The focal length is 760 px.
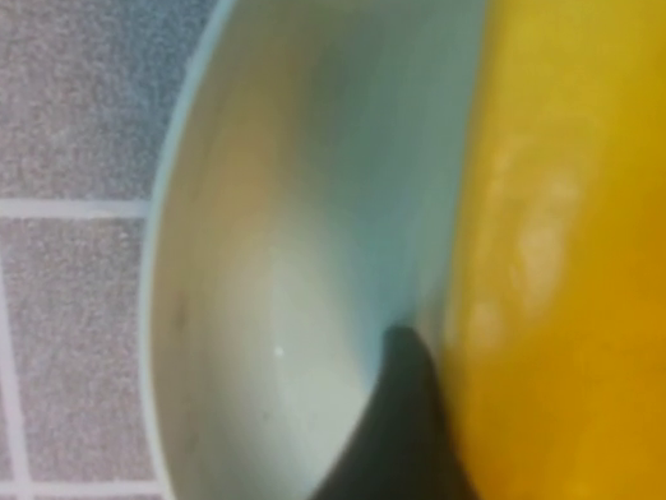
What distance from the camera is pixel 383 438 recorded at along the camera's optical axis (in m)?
0.083

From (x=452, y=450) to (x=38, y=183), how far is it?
0.077 m

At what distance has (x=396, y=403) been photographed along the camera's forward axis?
91 mm

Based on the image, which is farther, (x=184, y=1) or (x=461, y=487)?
(x=184, y=1)

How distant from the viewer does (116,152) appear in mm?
119

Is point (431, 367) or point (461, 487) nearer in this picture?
point (461, 487)

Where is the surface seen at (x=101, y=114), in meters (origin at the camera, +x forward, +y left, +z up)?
(0.116, 0.035, 0.021)

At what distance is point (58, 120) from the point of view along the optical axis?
116 mm

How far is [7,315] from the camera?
130 mm

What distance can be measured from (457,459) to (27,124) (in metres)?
0.080

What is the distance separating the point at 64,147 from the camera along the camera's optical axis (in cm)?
11.8

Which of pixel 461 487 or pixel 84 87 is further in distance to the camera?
pixel 84 87

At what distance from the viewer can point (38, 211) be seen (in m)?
0.122

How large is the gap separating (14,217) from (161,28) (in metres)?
0.039

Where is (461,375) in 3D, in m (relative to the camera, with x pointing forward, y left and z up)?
(0.100, -0.017, -0.016)

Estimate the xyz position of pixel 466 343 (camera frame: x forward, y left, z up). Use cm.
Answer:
(10.0, -1.7, -1.2)

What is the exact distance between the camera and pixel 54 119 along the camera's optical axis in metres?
0.116

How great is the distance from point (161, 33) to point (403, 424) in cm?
6.7

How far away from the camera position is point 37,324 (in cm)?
13.1

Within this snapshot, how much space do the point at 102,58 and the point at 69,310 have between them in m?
0.043
